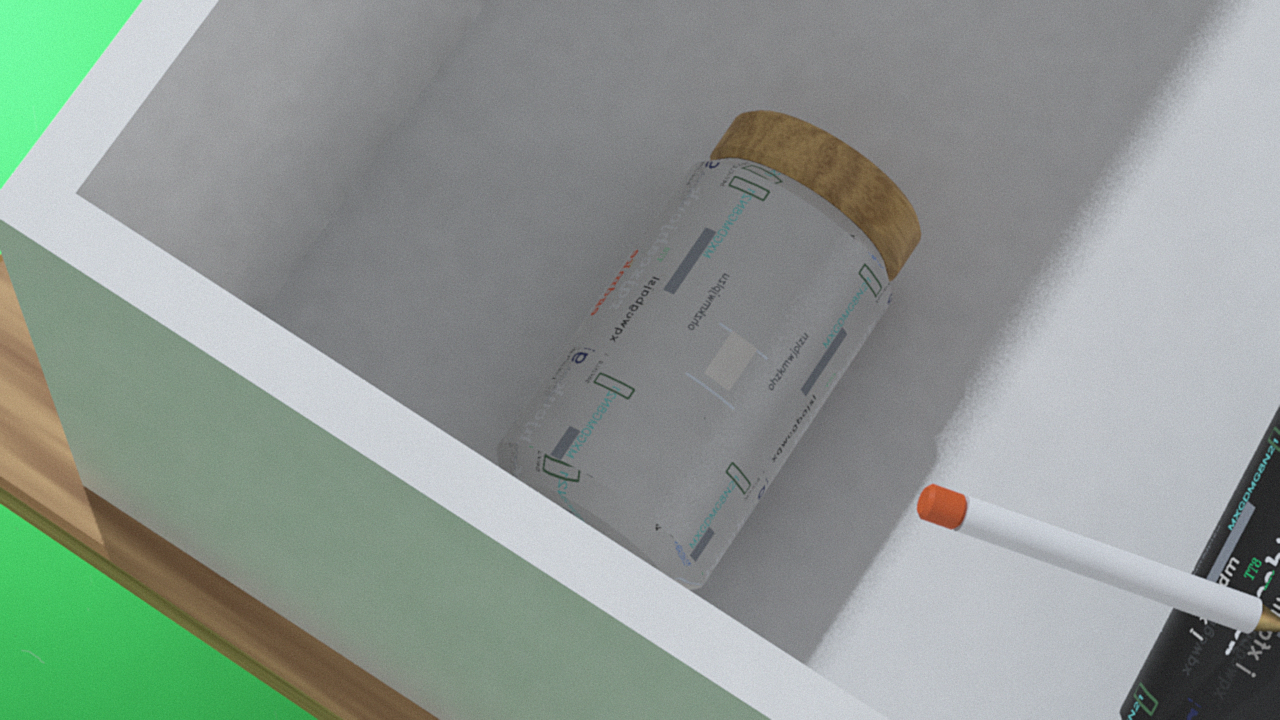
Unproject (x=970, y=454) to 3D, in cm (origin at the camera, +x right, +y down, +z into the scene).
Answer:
(8.5, 2.4, 96.6)

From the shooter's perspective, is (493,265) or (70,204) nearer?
(70,204)

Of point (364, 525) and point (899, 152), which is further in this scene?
point (899, 152)

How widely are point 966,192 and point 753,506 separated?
0.382 ft

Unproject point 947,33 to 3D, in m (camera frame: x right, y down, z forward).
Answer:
(0.082, -0.087, 0.998)

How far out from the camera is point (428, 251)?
973 mm

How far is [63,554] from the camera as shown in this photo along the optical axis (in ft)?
5.43

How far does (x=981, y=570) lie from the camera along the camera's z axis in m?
0.96

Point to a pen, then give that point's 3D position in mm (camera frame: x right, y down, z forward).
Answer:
[1094, 560], at (96, 42, 790)

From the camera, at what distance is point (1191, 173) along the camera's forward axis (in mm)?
991

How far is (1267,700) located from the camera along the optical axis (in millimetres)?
808

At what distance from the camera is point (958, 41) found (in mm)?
998

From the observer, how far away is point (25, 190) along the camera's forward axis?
29.32 inches

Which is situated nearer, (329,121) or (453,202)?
(329,121)

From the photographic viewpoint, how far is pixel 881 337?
97.4cm

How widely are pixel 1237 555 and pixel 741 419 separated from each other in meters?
0.14

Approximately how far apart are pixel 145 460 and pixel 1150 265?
0.907ft

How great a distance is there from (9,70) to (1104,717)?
897mm
